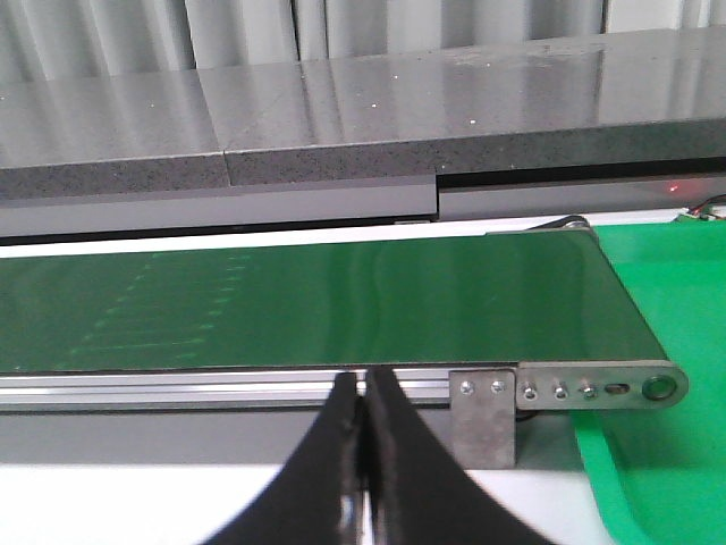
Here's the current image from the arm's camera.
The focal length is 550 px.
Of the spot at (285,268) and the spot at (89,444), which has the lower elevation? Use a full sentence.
Of the spot at (285,268) and the spot at (89,444), the spot at (89,444) is lower.
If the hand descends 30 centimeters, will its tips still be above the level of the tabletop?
no
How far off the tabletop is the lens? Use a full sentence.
The lens's height over the tabletop is 26.3 centimeters.
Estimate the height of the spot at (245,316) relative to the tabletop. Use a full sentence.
The spot at (245,316) is 7.0 centimeters above the tabletop.
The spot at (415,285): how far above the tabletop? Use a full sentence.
The spot at (415,285) is 7.0 centimeters above the tabletop.
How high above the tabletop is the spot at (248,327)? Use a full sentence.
Measured up from the tabletop, the spot at (248,327) is at 7.0 centimeters.
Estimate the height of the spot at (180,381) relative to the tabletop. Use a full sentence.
The spot at (180,381) is 6.4 centimeters above the tabletop.
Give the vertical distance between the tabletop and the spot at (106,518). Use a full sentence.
The spot at (106,518) is 0.0 centimeters above the tabletop.
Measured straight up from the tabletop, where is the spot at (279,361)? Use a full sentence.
The spot at (279,361) is 7.0 centimeters above the tabletop.
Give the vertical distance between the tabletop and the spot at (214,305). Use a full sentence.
The spot at (214,305) is 7.1 centimeters above the tabletop.
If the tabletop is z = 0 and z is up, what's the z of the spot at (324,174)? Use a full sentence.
Measured up from the tabletop, the spot at (324,174) is at 6.5 centimeters.
